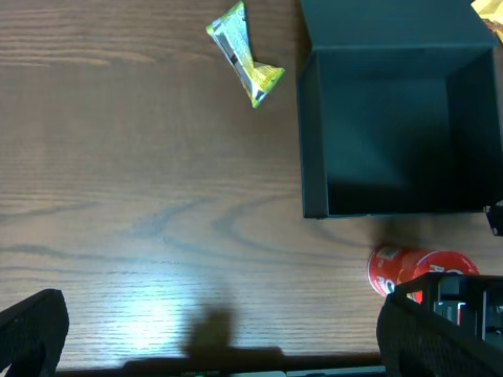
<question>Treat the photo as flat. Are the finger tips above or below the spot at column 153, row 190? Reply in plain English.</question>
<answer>In the photo, the finger tips are below the spot at column 153, row 190.</answer>
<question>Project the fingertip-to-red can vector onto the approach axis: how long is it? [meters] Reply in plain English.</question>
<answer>Measured along the approach axis, the fingertips are short of the red can by 0.214 m.</answer>
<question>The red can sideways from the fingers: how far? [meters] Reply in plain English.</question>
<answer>The arm's lateral step to align the jaws with the red can is 0.186 m right.</answer>
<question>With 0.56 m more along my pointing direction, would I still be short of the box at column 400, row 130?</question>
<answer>no</answer>
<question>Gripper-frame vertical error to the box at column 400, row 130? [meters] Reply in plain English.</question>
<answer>The gripper's vertical error to the box at column 400, row 130, expressed in its own frame, is 0.051 m down.</answer>
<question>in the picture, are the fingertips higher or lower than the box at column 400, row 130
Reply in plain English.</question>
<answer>The fingertips are lower in the picture.</answer>
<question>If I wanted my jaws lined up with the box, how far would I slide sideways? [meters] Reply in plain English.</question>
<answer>Laterally, the box lies away from the gripper tips by 0.231 m right.</answer>
